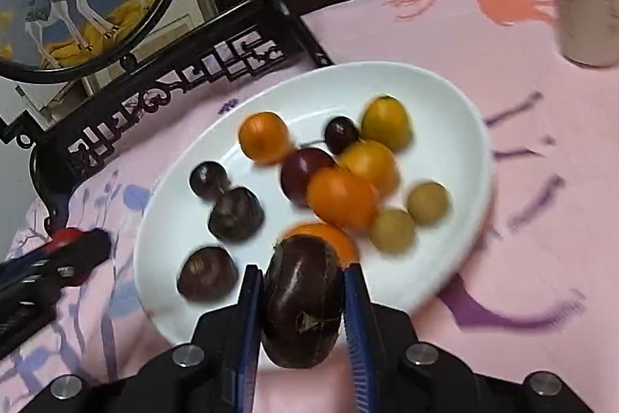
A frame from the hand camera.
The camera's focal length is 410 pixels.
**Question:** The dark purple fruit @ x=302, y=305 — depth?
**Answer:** about 11 cm

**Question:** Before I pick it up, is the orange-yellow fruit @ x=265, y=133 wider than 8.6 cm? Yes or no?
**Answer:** no

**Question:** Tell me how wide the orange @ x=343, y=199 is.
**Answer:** about 4 cm

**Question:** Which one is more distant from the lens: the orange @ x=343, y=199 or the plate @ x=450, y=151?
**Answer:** the plate

